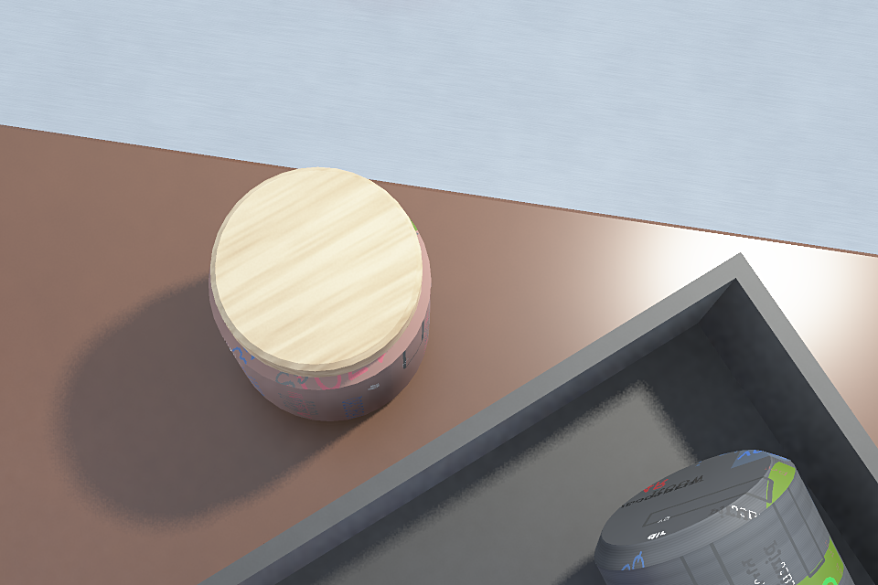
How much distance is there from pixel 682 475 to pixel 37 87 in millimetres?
1043

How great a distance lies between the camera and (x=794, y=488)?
469mm

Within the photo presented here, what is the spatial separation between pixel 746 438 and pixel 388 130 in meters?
0.867

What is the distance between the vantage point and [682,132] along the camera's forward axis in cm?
139.4

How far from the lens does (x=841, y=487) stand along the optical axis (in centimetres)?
53.0

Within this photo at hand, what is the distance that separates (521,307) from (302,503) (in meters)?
0.120

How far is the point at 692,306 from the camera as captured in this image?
516mm

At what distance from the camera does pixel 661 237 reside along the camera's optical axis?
1.947 feet

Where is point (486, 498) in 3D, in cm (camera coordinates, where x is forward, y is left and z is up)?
(56.2, -1.9, -8.2)

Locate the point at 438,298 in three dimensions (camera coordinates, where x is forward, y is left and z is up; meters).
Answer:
(0.586, 0.000, -0.002)

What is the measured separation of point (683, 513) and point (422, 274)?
12.1 centimetres

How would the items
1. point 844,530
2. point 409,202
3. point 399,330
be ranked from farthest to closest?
point 409,202 → point 844,530 → point 399,330

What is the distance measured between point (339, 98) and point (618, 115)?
276mm

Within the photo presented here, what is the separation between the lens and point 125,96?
1395 mm

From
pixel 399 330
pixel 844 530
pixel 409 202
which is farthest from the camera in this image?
pixel 409 202

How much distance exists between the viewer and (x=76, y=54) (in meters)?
1.406

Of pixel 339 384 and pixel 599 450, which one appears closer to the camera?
pixel 339 384

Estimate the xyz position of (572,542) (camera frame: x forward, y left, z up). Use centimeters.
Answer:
(55.8, -5.3, -9.9)

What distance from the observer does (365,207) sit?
1.627 ft

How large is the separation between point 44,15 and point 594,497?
3.383 ft

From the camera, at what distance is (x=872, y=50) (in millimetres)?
1419

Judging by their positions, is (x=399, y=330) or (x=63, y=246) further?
(x=63, y=246)
